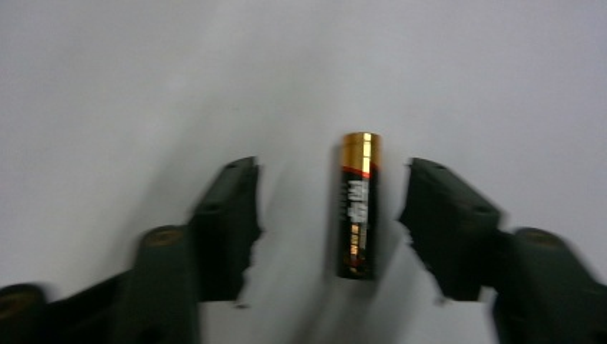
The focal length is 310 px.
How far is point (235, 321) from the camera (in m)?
0.108
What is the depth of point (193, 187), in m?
0.117
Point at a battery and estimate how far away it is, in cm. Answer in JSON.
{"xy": [361, 154], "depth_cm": 10.7}
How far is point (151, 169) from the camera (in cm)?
11.8
